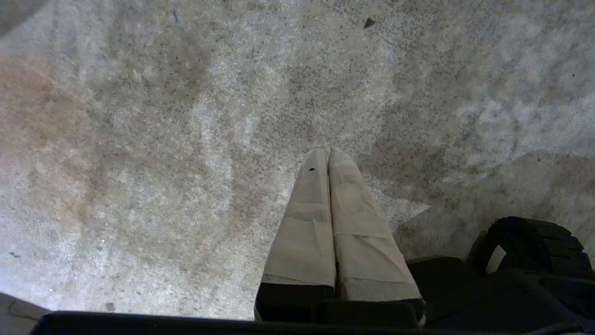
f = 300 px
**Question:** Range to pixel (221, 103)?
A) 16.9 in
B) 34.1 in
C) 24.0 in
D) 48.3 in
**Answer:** A)

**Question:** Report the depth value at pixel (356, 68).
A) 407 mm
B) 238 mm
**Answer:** A)

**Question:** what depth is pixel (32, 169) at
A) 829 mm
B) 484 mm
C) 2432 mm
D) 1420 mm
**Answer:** B)

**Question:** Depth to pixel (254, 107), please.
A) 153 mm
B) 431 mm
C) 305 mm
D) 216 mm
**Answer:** B)

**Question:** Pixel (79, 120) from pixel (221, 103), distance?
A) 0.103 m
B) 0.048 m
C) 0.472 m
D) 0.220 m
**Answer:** D)

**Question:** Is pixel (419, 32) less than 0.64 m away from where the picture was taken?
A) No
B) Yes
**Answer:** B)

